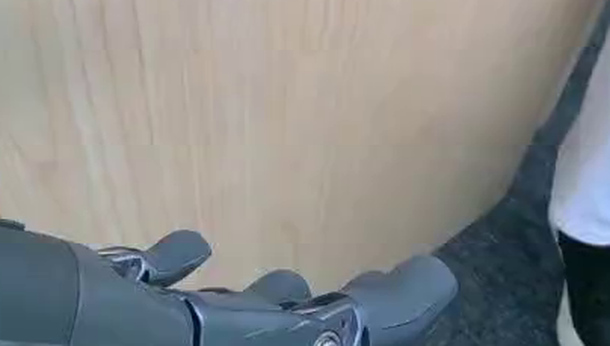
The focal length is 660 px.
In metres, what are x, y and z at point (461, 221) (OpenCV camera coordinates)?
(0.210, 0.063, 0.903)

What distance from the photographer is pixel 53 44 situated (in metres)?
0.26

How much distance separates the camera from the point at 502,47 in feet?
1.89

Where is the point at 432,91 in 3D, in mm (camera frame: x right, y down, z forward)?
(105, -68, 542)

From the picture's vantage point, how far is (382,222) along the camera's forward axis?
688mm

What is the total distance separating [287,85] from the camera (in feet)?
1.29

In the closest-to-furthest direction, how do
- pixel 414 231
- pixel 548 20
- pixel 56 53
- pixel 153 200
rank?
pixel 56 53
pixel 153 200
pixel 548 20
pixel 414 231

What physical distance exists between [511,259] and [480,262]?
4.8 centimetres

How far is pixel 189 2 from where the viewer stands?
0.969ft

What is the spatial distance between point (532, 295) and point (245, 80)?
2.270 feet

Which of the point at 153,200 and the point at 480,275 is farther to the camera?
the point at 480,275

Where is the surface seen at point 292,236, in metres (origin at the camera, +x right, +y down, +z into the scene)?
(-0.011, 0.052, 0.557)

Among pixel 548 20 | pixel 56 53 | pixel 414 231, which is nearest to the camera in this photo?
pixel 56 53

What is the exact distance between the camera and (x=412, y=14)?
1.421ft

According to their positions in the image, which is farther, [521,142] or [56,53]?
[521,142]

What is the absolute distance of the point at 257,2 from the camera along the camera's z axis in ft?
1.07

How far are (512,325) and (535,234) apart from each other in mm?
160

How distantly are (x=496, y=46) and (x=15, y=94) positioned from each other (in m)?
0.42

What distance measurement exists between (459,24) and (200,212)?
239mm

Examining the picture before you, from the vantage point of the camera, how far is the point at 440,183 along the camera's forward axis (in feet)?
2.38

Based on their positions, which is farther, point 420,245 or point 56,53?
point 420,245

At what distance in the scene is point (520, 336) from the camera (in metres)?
0.88

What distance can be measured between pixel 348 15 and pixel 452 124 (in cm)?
27.2
